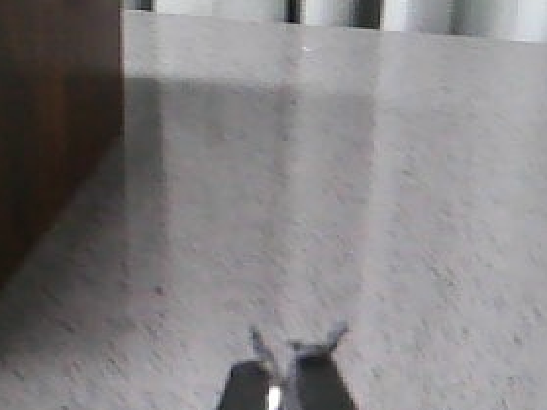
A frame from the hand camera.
Depth estimate for point <318, 161>, please. Report lengths in cm. Format: JSON
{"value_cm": 52.9}

please estimate depth for point <328, 14>
Report lengths in cm. Format: JSON
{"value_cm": 75.8}

How far is point <418, 61> away from point <318, 161>? Report lengths in cm. Format: JSON
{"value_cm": 19.6}

Range to point <73, 126>? Report lengths in cm. Format: JSON
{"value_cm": 46.4}

Which lies at the greater depth: point <383, 354> or point <418, 61>? Format: JSON
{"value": "point <418, 61>"}

Out of point <242, 128> and point <298, 273>, which is closer in? Format: JSON
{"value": "point <298, 273>"}

